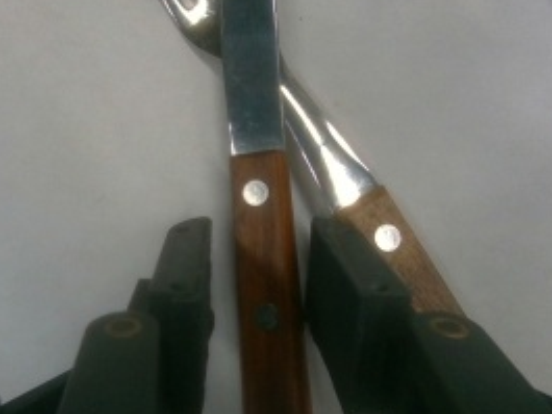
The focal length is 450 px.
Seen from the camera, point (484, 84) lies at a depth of 12.5 centimeters.
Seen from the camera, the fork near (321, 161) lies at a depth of 9.9 centimeters.
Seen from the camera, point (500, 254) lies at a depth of 11.9 centimeters.
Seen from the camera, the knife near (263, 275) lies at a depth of 8.7 centimeters.
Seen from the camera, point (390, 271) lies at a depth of 7.5 centimeters.
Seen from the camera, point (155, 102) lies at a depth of 11.5 centimeters.
